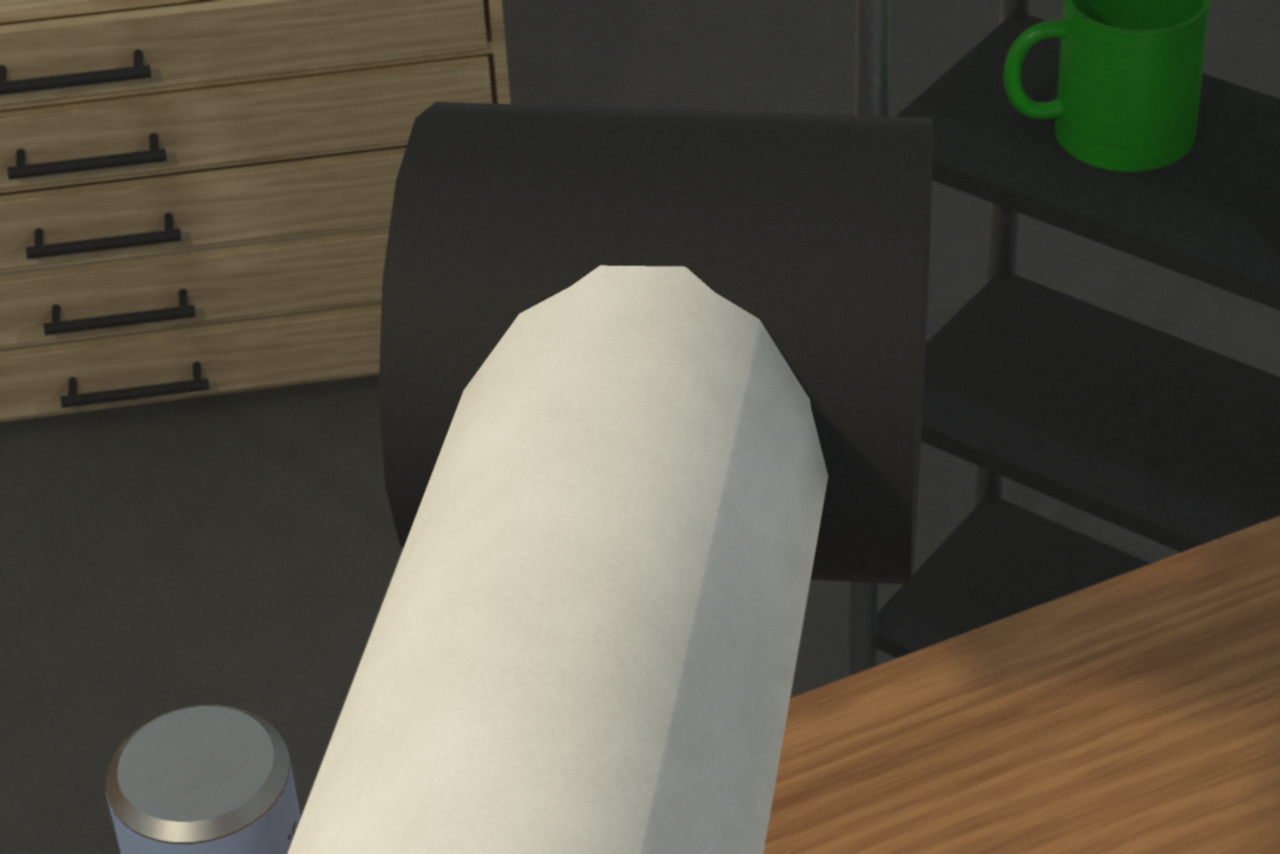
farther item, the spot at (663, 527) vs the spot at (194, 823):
the spot at (194, 823)
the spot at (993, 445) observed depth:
181.0 centimetres
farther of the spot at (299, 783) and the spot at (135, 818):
the spot at (299, 783)
